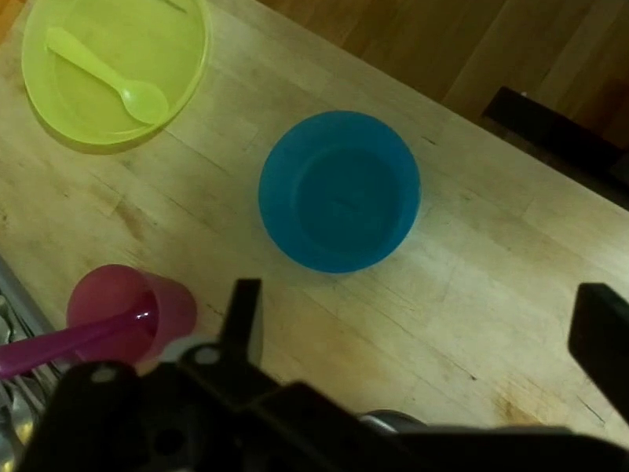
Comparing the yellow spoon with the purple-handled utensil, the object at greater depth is the yellow spoon.
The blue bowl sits 18 inches from the camera.
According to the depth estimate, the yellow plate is 21 inches from the camera.
